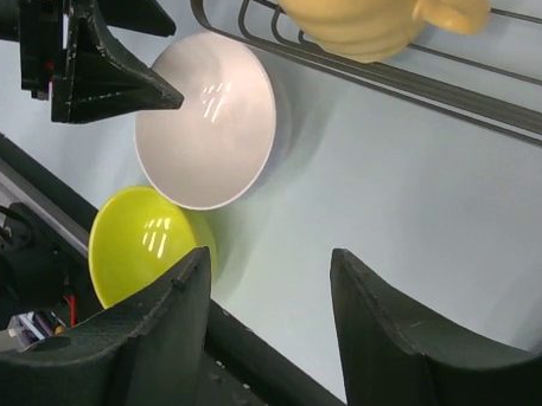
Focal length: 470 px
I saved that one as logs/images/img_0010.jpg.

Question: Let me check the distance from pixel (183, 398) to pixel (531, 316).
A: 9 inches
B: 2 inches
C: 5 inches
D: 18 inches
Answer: A: 9 inches

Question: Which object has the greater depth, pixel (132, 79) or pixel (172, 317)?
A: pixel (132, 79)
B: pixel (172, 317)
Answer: A: pixel (132, 79)

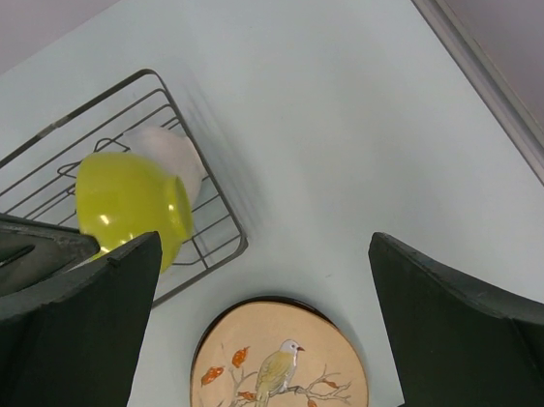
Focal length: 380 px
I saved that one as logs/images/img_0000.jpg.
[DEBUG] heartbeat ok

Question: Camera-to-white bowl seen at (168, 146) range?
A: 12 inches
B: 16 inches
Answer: B: 16 inches

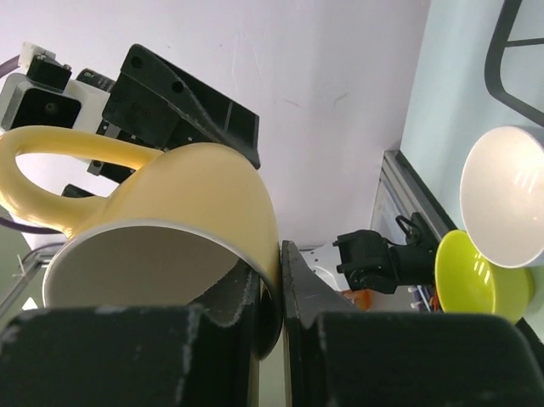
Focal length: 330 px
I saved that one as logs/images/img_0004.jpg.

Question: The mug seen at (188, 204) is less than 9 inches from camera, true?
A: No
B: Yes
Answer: B: Yes

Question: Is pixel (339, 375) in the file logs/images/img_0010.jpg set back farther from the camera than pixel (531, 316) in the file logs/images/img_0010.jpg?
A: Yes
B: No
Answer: A: Yes

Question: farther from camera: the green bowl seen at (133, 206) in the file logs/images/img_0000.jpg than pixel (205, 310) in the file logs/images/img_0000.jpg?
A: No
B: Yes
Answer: A: No

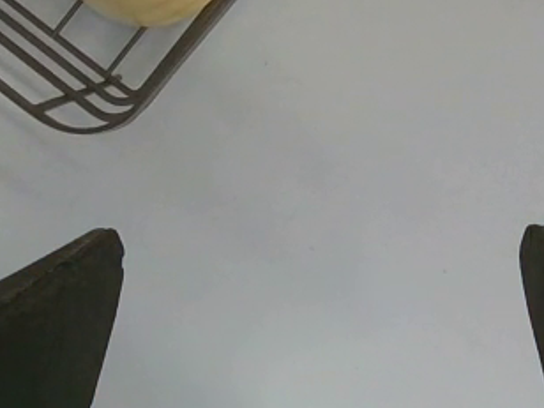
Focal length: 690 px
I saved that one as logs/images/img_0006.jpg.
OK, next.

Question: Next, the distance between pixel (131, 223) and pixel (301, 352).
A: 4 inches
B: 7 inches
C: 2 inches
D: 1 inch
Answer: A: 4 inches

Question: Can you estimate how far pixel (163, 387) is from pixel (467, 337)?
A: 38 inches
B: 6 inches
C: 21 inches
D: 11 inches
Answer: B: 6 inches

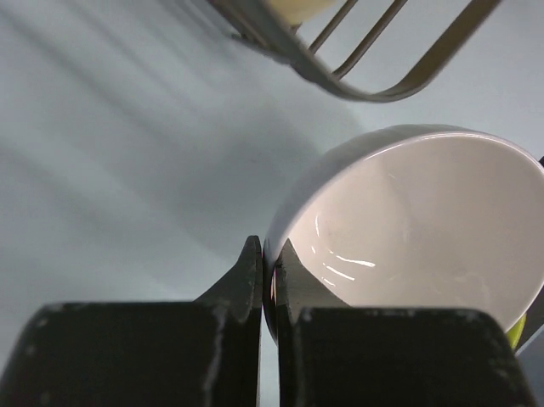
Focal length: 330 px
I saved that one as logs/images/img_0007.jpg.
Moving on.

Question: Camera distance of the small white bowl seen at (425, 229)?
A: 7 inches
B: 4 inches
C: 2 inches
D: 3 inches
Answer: A: 7 inches

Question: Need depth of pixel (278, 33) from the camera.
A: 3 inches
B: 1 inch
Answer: A: 3 inches

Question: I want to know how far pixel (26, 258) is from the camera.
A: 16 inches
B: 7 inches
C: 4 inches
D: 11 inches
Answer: B: 7 inches

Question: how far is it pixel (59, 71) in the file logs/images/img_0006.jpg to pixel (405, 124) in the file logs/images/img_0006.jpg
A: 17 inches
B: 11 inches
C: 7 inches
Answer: C: 7 inches

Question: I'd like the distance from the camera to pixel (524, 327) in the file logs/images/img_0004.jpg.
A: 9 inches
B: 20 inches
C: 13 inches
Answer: C: 13 inches

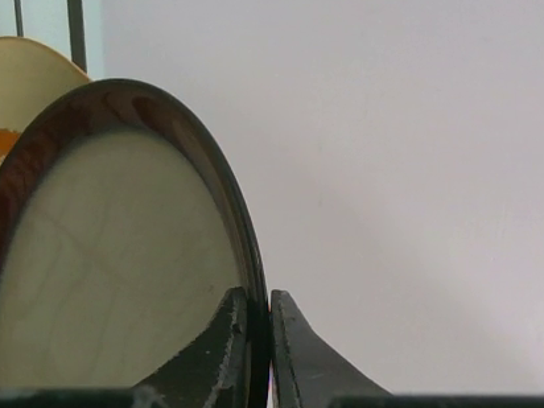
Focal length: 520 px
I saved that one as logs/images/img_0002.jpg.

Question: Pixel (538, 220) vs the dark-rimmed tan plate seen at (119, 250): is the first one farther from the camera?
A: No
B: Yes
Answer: B: Yes

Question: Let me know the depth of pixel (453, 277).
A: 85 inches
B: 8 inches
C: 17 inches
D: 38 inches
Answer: C: 17 inches

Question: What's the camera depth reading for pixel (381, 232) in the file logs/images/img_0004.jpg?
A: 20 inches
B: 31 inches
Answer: B: 31 inches

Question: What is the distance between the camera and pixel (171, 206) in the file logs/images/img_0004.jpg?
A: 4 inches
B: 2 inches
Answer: A: 4 inches

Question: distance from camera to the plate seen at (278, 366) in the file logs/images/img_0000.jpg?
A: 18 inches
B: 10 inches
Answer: A: 18 inches

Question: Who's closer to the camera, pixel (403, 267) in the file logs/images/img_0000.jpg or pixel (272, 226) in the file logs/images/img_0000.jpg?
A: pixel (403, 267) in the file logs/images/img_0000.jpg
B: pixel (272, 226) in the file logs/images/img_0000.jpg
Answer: A: pixel (403, 267) in the file logs/images/img_0000.jpg

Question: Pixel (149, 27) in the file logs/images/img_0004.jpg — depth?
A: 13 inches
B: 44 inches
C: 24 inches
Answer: C: 24 inches

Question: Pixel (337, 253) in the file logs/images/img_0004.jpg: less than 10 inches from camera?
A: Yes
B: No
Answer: B: No

